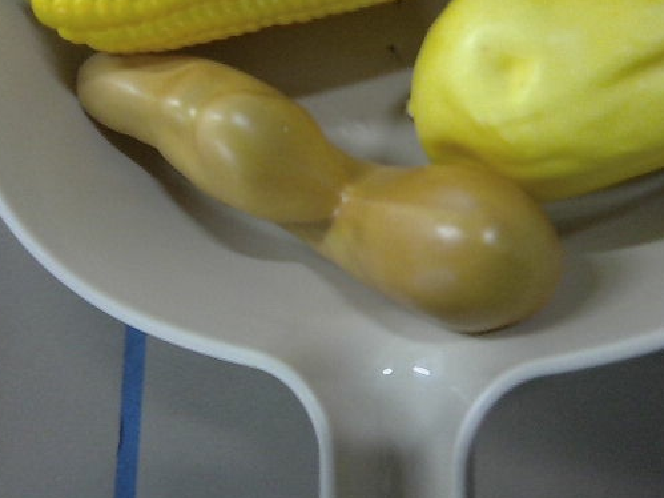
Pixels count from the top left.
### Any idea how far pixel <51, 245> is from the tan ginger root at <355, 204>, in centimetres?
7 centimetres

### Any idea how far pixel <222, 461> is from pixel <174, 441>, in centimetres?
2 centimetres

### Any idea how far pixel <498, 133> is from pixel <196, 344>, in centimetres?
8 centimetres

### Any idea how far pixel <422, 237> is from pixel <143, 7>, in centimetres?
9 centimetres

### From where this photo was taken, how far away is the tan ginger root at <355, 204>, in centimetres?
14 centimetres

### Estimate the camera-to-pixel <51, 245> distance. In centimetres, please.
14 centimetres

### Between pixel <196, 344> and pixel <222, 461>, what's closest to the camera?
Pixel <196, 344>

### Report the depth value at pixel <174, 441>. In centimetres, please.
24 centimetres

